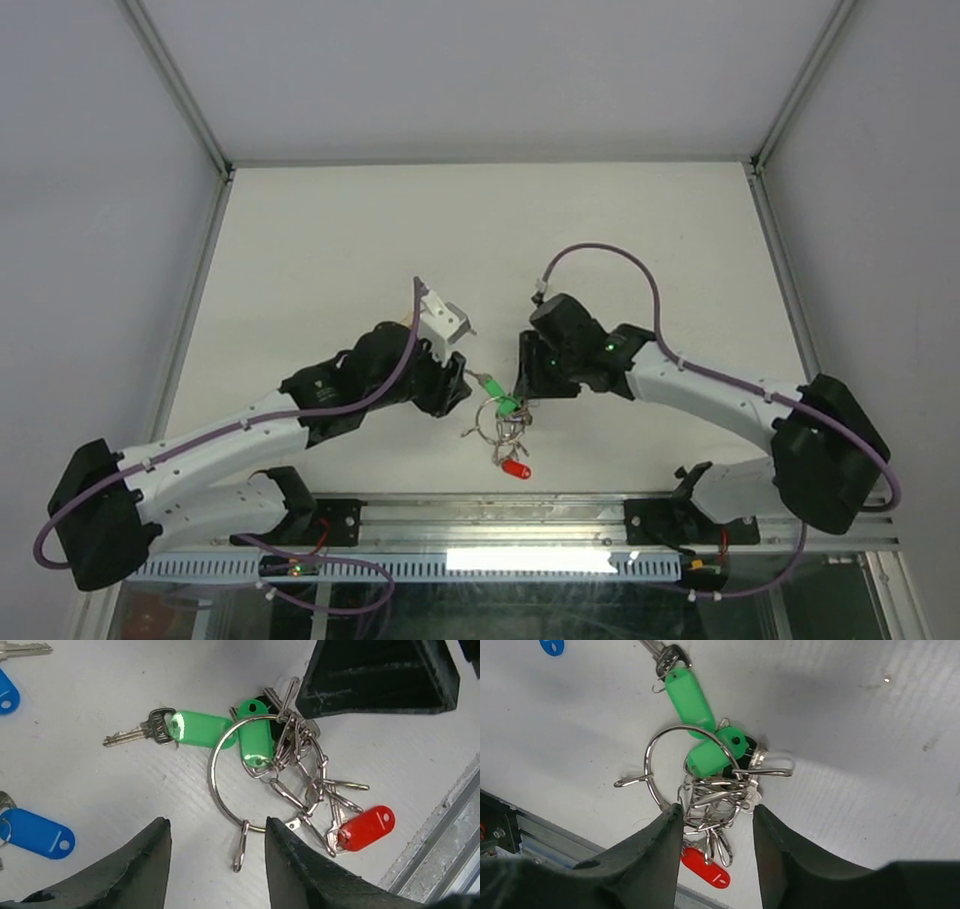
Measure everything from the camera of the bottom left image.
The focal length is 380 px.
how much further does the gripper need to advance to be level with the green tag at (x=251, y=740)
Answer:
About 0.109 meters.
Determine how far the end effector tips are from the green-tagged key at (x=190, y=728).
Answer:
About 0.124 meters.
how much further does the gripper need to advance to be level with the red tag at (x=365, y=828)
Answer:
About 0.069 meters.
